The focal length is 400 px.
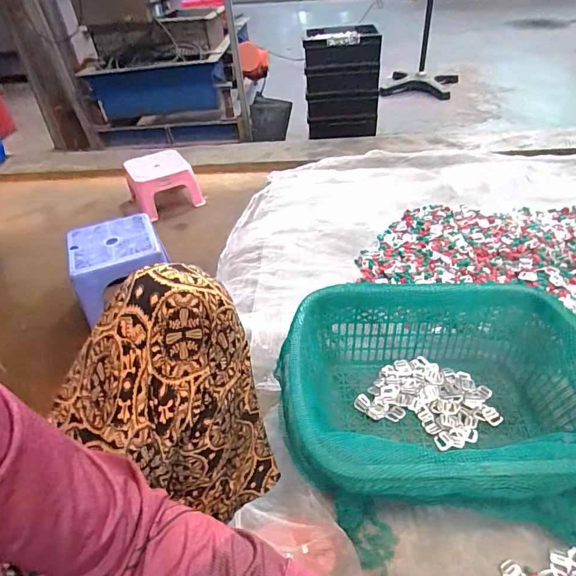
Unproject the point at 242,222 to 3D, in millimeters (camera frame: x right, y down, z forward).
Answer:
(-140, -201, 1305)

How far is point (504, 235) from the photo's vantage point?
1035mm

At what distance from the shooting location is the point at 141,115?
2156 millimetres

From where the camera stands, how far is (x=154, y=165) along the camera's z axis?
162.8cm

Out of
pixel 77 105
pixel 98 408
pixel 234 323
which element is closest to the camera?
pixel 98 408

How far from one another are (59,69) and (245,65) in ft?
3.264

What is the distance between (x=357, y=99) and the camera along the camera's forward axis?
89.12 inches

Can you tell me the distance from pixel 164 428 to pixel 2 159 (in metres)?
2.049

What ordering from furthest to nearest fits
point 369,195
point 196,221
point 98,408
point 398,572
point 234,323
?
point 196,221 > point 369,195 > point 398,572 > point 234,323 > point 98,408

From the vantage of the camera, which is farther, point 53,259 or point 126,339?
point 53,259

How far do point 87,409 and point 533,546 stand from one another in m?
0.602

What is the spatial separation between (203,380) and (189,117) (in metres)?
2.157

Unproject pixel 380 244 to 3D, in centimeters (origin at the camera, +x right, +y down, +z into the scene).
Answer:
(26.2, -11.9, 113.0)

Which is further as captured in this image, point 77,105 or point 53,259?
point 77,105

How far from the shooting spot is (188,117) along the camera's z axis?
222.8 cm

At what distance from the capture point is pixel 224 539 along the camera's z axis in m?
0.308

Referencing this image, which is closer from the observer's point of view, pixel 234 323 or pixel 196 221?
pixel 234 323

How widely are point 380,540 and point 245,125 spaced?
7.479 feet

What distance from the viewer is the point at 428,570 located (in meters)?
0.510

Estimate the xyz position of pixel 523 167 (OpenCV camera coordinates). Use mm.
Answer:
(877, -443, 1495)

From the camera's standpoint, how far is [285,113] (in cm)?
228.1

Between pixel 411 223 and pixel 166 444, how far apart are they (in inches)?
39.70

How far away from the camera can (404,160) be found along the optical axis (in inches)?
59.94
